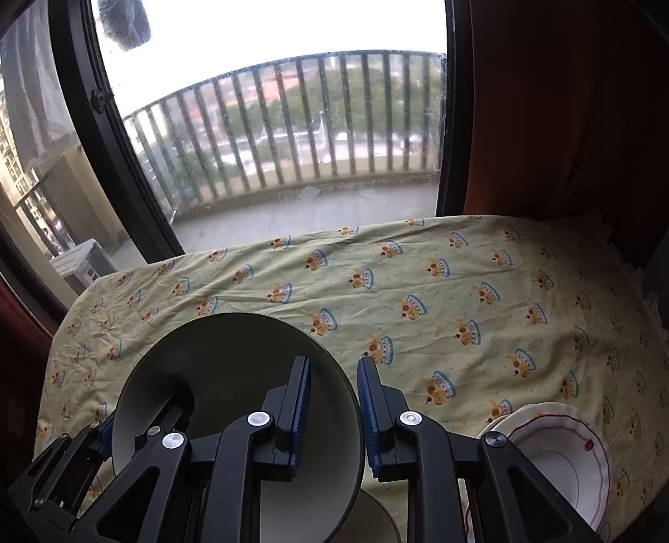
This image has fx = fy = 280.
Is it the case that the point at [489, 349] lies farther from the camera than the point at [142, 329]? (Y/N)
N
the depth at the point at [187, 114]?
approx. 48 centimeters
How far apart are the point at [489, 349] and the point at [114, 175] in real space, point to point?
approx. 77 centimeters
